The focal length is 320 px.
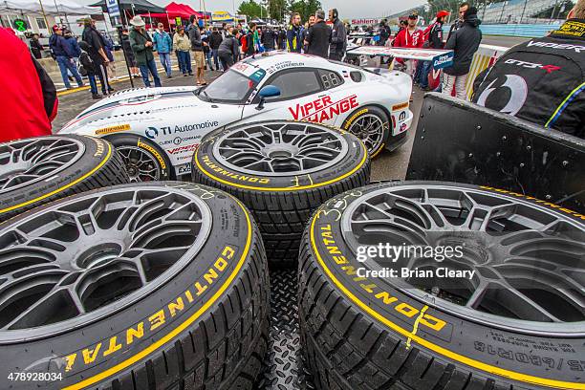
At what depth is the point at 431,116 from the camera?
220cm

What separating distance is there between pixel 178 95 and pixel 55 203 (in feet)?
10.4

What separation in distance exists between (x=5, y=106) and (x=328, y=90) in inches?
135

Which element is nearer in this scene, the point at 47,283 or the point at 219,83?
the point at 47,283

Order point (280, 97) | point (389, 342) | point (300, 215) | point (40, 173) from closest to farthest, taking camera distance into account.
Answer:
1. point (389, 342)
2. point (300, 215)
3. point (40, 173)
4. point (280, 97)

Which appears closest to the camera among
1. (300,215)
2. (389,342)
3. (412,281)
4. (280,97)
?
(389,342)

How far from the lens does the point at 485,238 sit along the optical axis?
1377mm

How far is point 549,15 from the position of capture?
26406 millimetres

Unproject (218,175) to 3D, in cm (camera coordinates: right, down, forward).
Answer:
(-47, -12, 201)

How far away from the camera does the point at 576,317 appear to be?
123cm

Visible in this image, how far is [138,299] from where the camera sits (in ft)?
3.40

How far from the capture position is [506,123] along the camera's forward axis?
171 centimetres

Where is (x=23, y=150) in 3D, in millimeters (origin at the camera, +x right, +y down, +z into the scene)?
(-1994, -329, 2367)

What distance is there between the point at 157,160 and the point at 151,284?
295 centimetres

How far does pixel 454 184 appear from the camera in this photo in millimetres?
1697

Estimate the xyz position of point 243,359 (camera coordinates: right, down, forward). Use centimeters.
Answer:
(-18, 61, 119)

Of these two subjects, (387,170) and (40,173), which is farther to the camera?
(387,170)

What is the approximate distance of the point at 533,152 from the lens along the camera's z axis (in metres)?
1.59

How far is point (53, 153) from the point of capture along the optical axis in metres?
2.36

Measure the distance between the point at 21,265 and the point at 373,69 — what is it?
5.30 meters

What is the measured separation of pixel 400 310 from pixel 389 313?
4 cm

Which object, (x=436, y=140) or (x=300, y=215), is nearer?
(x=300, y=215)

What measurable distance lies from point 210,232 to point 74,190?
106cm
